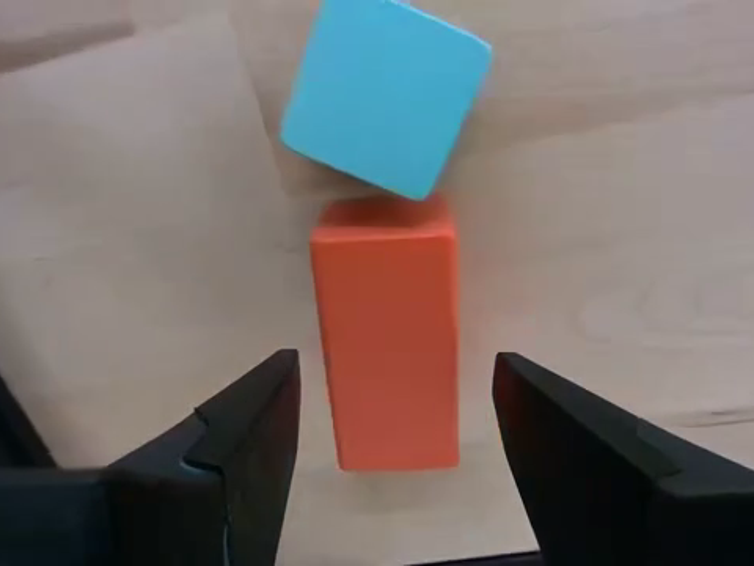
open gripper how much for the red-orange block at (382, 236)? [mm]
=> 29 mm
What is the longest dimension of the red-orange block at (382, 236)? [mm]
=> 65 mm
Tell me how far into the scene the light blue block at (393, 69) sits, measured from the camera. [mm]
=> 86 mm
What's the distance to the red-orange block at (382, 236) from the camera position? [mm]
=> 99 mm
